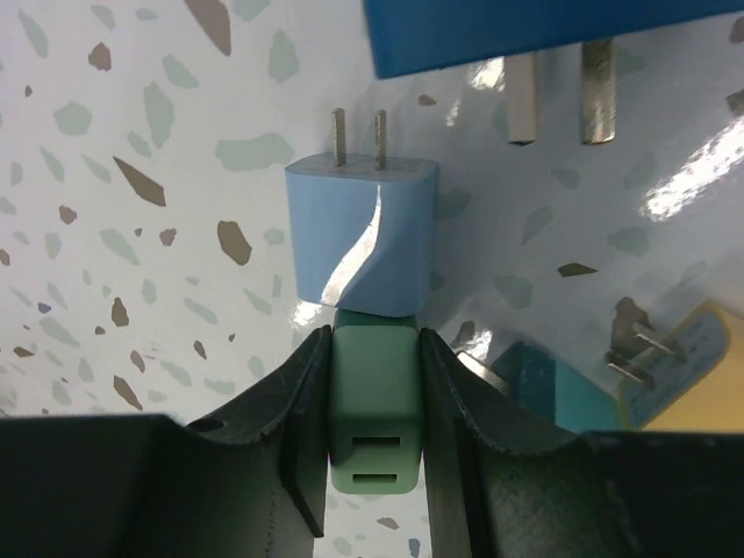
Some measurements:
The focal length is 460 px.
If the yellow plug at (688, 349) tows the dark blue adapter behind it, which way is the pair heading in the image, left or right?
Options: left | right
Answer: right
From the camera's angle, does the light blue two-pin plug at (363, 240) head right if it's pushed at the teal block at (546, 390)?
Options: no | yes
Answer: yes
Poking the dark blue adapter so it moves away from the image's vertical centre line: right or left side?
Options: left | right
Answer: left
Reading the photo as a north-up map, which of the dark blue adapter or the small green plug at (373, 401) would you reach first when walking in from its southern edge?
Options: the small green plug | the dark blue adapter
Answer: the small green plug
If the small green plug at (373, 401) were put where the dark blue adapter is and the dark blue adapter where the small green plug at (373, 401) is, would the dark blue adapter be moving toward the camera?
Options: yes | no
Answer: no
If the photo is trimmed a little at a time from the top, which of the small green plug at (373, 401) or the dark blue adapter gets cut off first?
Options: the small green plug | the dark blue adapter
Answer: the dark blue adapter
